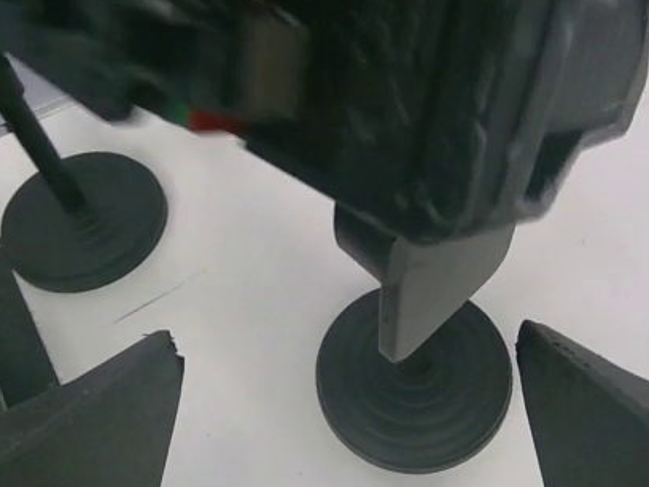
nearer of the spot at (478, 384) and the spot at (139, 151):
the spot at (478, 384)
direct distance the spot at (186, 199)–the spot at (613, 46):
0.376 metres
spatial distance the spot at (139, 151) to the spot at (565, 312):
0.328 metres
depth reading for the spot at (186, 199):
0.449 metres
